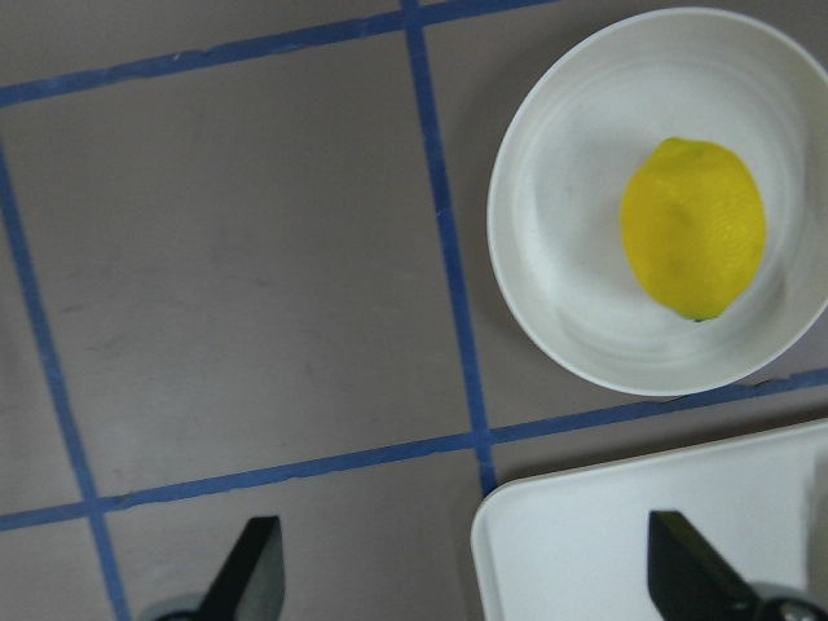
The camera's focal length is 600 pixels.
Prompt: Once the photo is flipped left to right, which side of the frame holds the yellow lemon, right or left?
Response: left

Prompt: Which side of the yellow lemon is its far side from the gripper, right or left, as the camera sees it?
Response: right

Prompt: If a hook dragged the bowl @ (696, 74) horizontally until it reached the nearer side edge of the picture, would it move right or left?
Response: right

